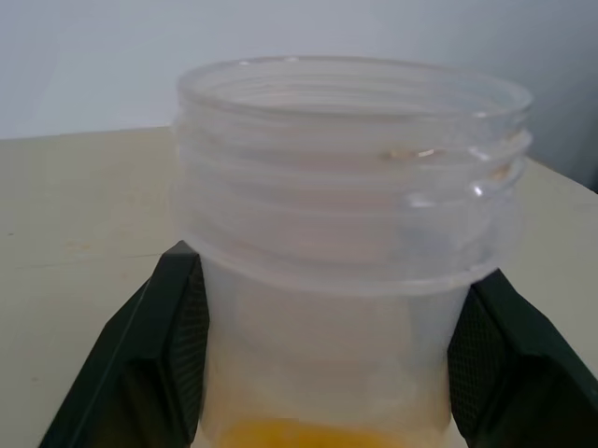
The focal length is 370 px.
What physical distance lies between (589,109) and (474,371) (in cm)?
103.0

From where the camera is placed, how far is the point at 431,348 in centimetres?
7.0

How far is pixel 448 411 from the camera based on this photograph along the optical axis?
0.07 metres

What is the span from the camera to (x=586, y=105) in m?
0.82

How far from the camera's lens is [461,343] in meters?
0.07

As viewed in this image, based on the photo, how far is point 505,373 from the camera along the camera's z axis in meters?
0.06

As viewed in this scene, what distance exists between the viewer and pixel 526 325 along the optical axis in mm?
63

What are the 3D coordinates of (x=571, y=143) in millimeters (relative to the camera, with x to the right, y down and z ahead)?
(639, -186, 839)

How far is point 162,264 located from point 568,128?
102.2 centimetres

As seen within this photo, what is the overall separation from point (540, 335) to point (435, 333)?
0.02 meters

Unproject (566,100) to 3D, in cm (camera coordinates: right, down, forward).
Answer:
(60.7, -27.5, 81.0)

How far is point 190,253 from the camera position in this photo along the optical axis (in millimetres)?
73

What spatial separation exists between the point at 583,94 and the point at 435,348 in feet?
3.34

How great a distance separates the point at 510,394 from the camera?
0.203ft

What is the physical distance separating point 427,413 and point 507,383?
0.02 meters

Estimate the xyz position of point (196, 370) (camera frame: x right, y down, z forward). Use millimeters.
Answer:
(-18, 28, 69)

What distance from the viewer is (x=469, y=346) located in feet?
0.22
